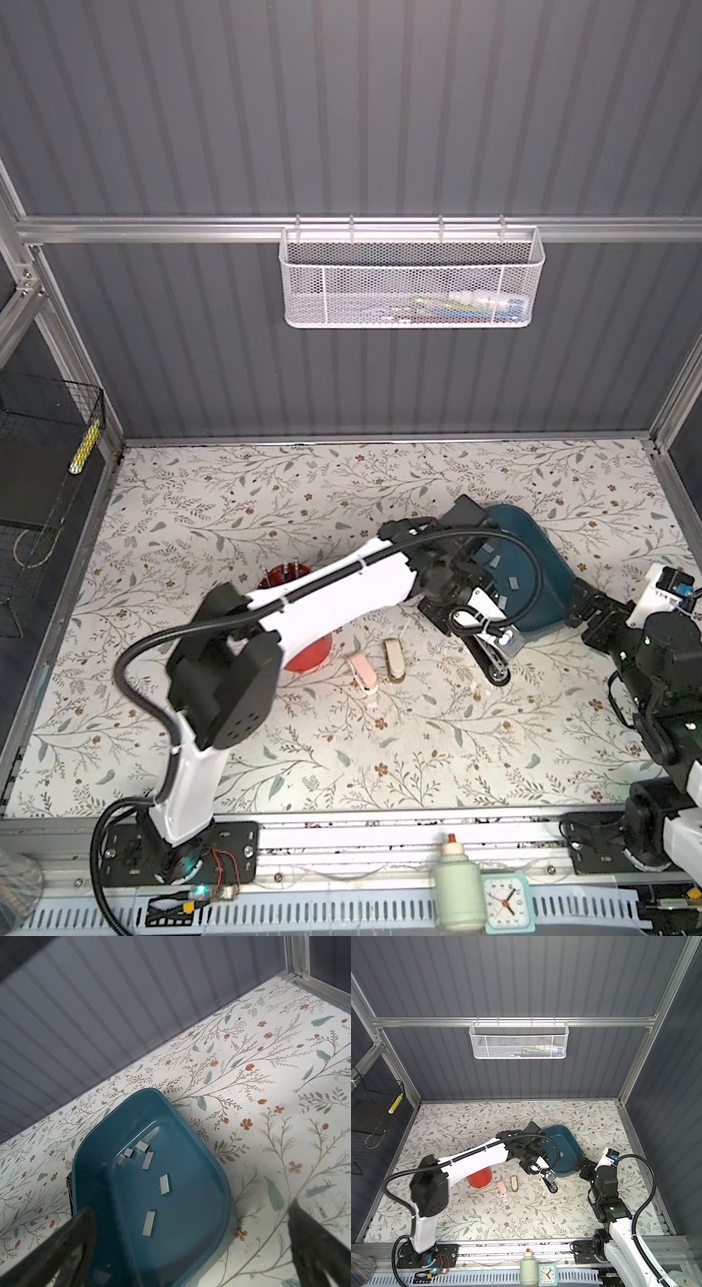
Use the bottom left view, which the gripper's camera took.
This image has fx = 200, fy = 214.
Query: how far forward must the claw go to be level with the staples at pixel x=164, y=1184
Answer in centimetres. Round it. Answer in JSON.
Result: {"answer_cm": 13}
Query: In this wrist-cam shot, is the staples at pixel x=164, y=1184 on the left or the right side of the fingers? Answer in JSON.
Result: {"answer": "left"}
